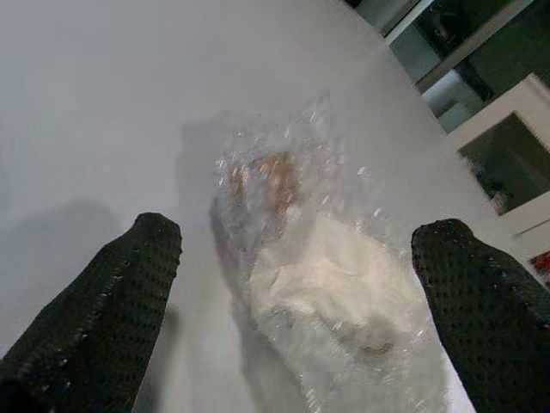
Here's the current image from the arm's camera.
**Is the surface at (19, 228) further away from the camera than the surface at (214, 83)? (yes/no)**
No

**How far would I have to move to get from the surface at (214, 83) to the surface at (532, 95) in a straight line in inches?**
39.2

**Work out how far the surface at (516, 325) is from the camera's viewpoint. Give it in inches.**
2.5

**Which of the two, the surface at (449, 250) or the surface at (542, 150), is further from the camera?**
surface at (542, 150)

**Of the two, the surface at (131, 286) and the surface at (532, 95), which is closest to the camera?**
surface at (131, 286)

**The surface at (542, 150) from the surface at (19, 228), distance in inches?**
42.4

